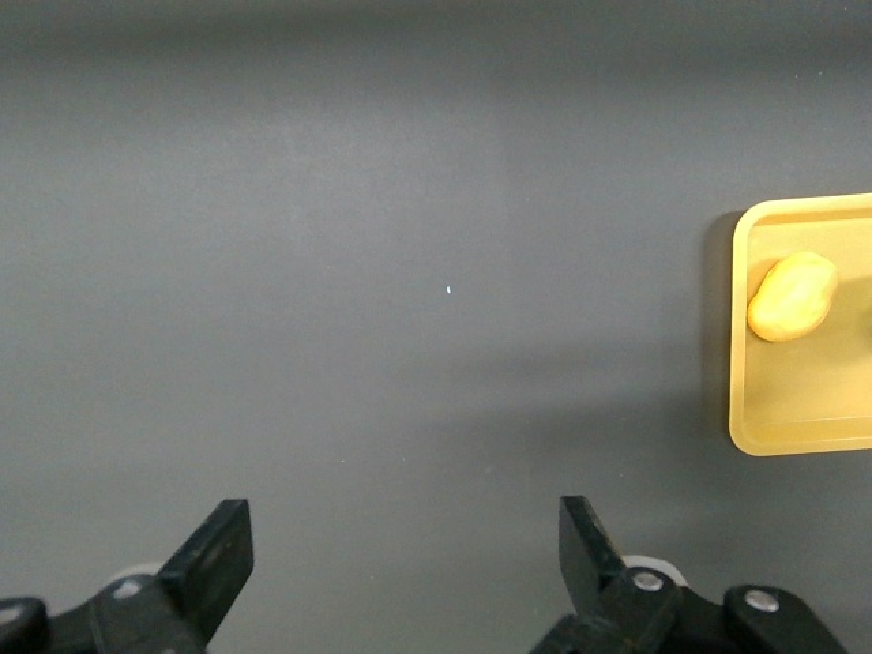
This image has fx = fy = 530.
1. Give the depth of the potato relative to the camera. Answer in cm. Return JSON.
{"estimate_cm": 49.5}
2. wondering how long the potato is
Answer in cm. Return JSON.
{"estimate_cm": 9.0}
